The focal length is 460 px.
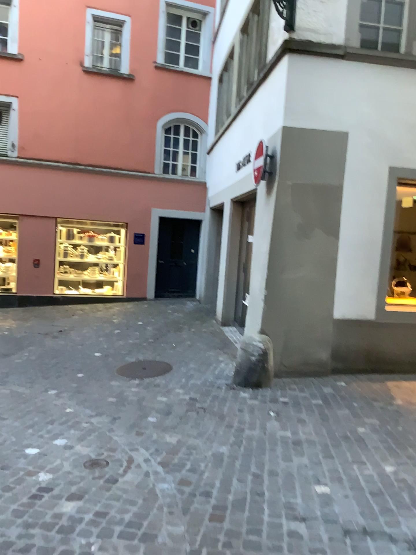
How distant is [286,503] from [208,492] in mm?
464

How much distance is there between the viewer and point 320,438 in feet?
11.9

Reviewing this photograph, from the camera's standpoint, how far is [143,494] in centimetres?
272

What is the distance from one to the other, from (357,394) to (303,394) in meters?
0.56

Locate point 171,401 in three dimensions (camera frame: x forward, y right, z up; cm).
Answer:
(444, -35, -124)

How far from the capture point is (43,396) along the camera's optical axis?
14.7 feet

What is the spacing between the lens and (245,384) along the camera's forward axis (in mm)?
4906

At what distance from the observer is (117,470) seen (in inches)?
118

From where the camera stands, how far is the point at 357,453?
3359mm

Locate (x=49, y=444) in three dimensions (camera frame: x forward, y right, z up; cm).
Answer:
(337, -114, -126)

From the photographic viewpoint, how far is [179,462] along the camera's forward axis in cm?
317

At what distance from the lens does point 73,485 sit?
2766 mm

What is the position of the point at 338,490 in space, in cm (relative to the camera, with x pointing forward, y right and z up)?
(284, 80, -134)

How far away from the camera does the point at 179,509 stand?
2.59m
